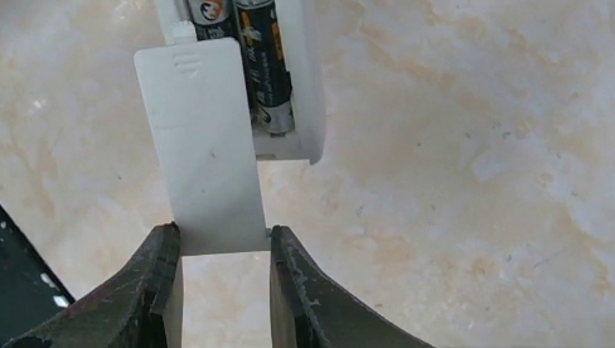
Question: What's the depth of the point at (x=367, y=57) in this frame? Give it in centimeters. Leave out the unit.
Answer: 30.8

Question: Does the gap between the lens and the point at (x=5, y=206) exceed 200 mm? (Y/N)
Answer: Y

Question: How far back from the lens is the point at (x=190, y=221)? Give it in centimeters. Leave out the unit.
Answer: 14.0

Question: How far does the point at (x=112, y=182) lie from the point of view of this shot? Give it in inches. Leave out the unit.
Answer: 13.0

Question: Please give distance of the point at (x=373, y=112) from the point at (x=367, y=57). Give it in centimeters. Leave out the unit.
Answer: 3.1

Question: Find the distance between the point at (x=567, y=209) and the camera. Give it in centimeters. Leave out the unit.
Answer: 30.7

